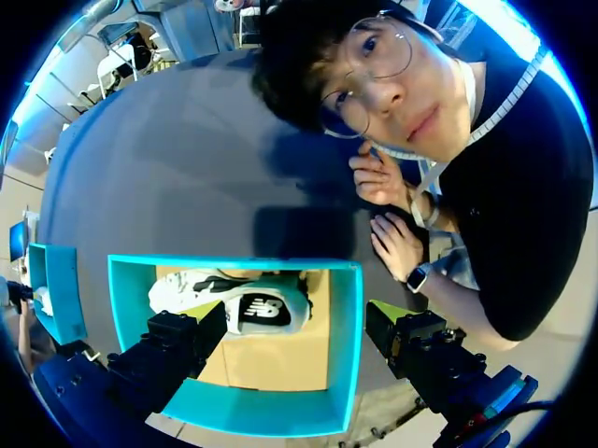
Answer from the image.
**Roughly how far is the spot at (292, 315) from the white shoe seen at (234, 302) in the actual scene in cm?**
7.7cm

**How far is the white shoe seen at (234, 302) from me, looking through this camera in cm?**
23.6cm

**More than 10cm between the camera and the spot at (290, 283)? Answer yes or no.**
yes

**Length of the straight line joining the spot at (188, 303) and the spot at (421, 170) in cm?**
54.9cm

